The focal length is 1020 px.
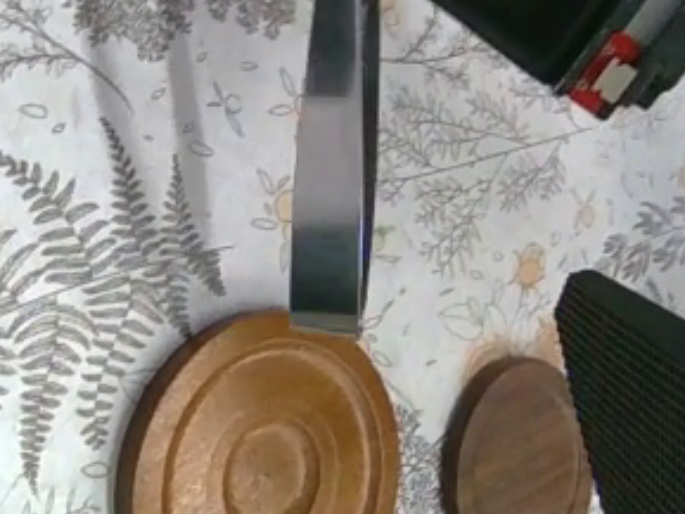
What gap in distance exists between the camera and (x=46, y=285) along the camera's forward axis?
29.8 centimetres

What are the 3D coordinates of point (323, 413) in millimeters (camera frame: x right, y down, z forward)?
(-7, 53, 357)

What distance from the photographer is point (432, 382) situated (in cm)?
40.5

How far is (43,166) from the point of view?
11.67 inches

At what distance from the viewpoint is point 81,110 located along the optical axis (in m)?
0.305

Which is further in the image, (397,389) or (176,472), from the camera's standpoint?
(397,389)

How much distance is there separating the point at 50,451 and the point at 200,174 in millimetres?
98

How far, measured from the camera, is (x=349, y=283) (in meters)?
0.262

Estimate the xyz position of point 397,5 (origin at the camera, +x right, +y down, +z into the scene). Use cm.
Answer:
(2.1, -9.8, 39.4)

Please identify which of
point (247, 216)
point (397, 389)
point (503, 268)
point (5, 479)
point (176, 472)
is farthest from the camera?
point (503, 268)

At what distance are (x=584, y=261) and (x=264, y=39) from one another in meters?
0.197

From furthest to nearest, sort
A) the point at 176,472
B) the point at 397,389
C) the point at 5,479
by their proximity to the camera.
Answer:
the point at 397,389 > the point at 176,472 > the point at 5,479

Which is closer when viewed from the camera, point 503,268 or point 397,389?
point 397,389

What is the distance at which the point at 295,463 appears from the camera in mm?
354

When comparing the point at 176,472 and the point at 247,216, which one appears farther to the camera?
the point at 247,216

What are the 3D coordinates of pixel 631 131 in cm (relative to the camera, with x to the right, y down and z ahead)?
(13.9, -6.1, 49.9)

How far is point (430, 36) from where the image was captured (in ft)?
1.331

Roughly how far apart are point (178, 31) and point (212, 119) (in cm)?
3.1

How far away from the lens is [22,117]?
29.1 centimetres

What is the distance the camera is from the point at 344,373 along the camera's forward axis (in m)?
0.360

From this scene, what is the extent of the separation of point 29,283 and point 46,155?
3.8cm

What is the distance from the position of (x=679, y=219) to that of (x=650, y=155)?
3.9 centimetres

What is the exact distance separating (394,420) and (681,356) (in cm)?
26.8
